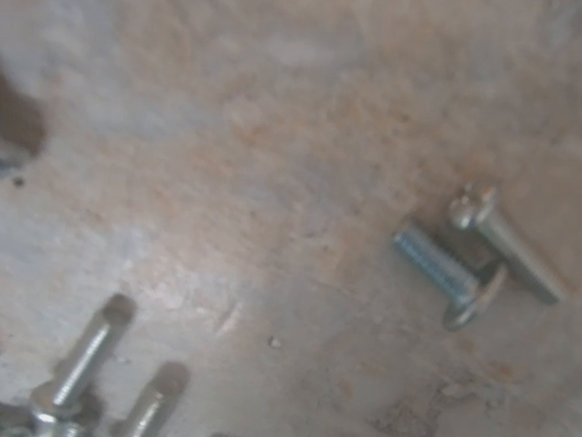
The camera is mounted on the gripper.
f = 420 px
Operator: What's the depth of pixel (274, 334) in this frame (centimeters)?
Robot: 7.2 centimeters
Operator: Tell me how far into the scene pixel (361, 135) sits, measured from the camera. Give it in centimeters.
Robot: 6.0 centimeters
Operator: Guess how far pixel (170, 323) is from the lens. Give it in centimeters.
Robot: 7.5 centimeters
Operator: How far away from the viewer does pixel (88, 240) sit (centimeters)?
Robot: 7.3 centimeters
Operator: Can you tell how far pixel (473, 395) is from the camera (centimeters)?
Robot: 6.9 centimeters
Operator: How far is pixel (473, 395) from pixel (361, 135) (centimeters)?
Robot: 4.7 centimeters
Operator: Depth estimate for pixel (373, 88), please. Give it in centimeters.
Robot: 5.8 centimeters
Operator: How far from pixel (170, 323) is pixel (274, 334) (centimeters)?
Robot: 1.8 centimeters
